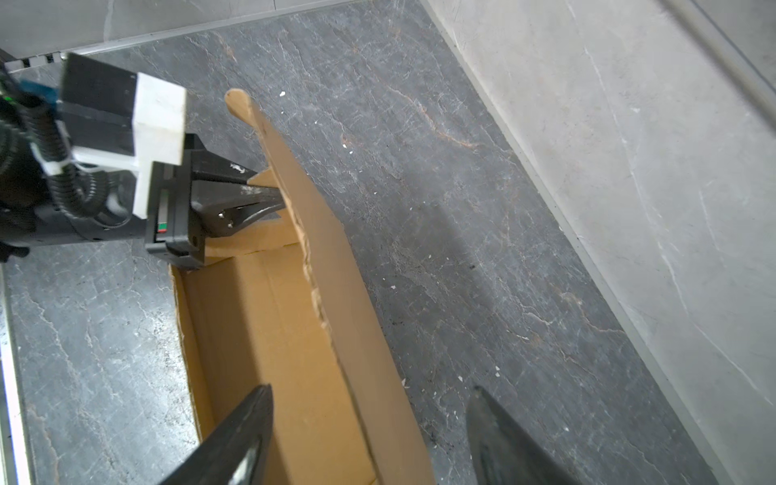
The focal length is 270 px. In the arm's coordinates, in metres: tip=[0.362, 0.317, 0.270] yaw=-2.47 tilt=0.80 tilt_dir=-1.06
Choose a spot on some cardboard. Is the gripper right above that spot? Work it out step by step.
Cardboard: at (279, 319)
Going straight down, the gripper lands at: (332, 358)
Error right in the picture ≈ -0.066 m
Error up in the picture ≈ 0.044 m
Picture right, in the arm's axes = (cos(yaw), sin(yaw)) = (cos(-2.47), sin(-2.47)) = (-0.783, -0.622)
Picture up, in the arm's axes = (-sin(yaw), cos(yaw)) = (0.622, -0.783)
Move = error right × picture right + error up × picture up = -0.066 × (-0.783, -0.622) + 0.044 × (0.622, -0.783) = (0.079, 0.007) m
Target = tip + move = (0.362, 0.317) + (0.079, 0.007) = (0.441, 0.324) m
Length of the move = √(0.079² + 0.007²) = 0.079 m
Lined up (within 0.02 m)? 0.079 ≥ 0.02, so no
